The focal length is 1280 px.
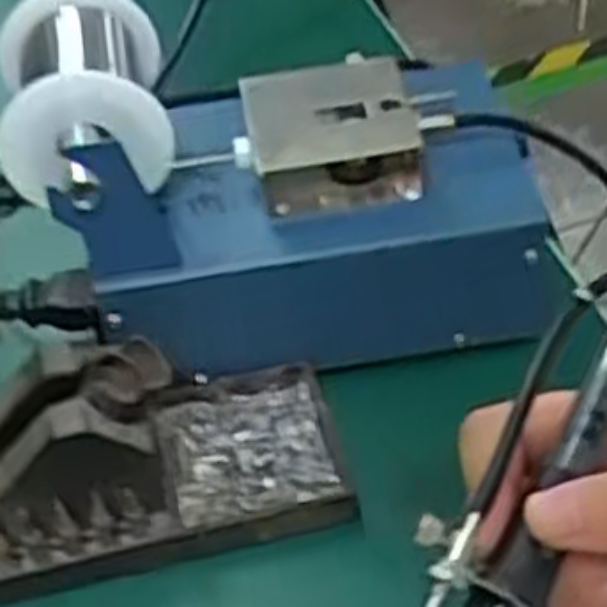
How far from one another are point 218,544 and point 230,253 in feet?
0.36

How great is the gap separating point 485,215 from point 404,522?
12.0 centimetres

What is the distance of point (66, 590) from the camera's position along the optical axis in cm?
47.0

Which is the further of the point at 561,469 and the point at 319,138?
the point at 319,138

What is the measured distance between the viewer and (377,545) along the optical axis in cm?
47.1

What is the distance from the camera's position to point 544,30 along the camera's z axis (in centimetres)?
177.7

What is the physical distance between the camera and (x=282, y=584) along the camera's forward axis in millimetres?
473

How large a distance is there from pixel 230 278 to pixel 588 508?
20.7 centimetres

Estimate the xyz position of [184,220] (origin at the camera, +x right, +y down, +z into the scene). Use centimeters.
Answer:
(-4.7, -3.3, 50.8)

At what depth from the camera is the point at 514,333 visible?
1.739ft

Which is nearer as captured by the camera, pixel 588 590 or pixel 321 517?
pixel 588 590

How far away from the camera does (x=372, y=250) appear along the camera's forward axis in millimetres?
492

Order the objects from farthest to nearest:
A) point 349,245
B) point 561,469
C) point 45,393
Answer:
1. point 349,245
2. point 45,393
3. point 561,469

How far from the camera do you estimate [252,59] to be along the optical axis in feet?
2.47

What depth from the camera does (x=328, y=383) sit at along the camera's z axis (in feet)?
1.77

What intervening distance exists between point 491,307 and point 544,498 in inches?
7.88

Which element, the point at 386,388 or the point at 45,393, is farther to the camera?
the point at 386,388

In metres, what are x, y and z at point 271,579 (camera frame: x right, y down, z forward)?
(-0.012, 0.103, 0.474)

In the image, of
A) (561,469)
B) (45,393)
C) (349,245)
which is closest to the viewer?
(561,469)

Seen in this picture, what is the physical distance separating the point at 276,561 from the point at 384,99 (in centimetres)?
18.3

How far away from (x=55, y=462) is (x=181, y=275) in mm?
91

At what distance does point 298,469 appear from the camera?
497 mm

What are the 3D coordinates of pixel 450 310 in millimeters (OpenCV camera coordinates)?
(59, 3, 517)
